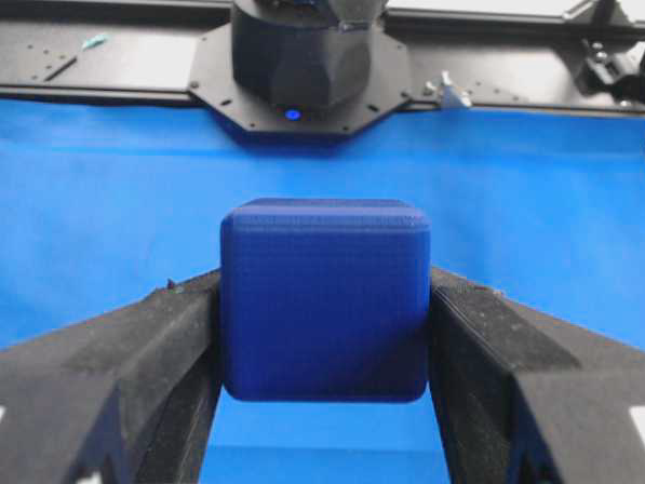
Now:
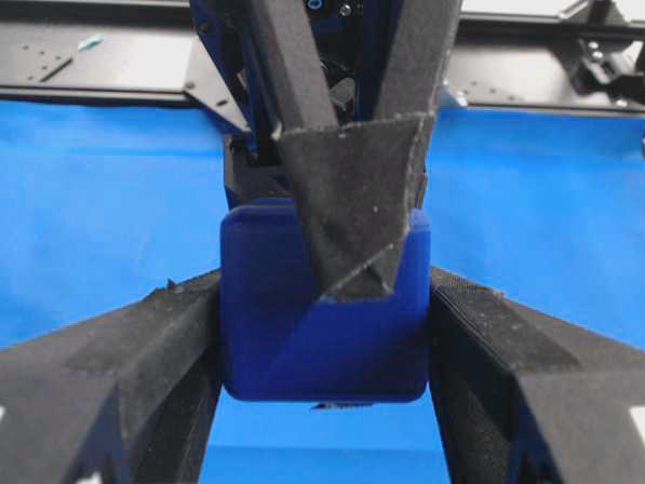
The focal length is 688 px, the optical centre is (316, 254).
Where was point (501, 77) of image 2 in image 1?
[505, 77]
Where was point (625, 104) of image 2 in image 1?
[629, 104]
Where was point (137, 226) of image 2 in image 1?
[141, 226]
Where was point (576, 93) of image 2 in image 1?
[580, 93]
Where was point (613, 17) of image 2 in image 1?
[617, 18]
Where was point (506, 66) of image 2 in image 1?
[510, 66]
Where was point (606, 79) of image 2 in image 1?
[610, 79]
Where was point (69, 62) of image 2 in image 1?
[73, 61]
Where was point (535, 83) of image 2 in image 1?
[539, 84]
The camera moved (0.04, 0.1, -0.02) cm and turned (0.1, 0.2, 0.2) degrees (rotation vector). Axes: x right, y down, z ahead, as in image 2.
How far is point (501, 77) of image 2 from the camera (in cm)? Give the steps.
Match in image 1: (505, 77)
Lens distortion: small
Without the rotation = (505, 77) rotated by (-0.1, -0.2, -0.2) degrees = (502, 78)
Shift in x = 502 - 501 = 1 px, too small to triangulate
Depth by eye: about 68.1 cm
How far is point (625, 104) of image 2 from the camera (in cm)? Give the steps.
Match in image 1: (629, 104)
Lens distortion: small
Without the rotation = (629, 104) rotated by (-0.1, -0.2, -0.2) degrees = (625, 104)
Shift in x = 625 - 625 = 0 px, too small to triangulate
Depth by eye: about 65.7 cm
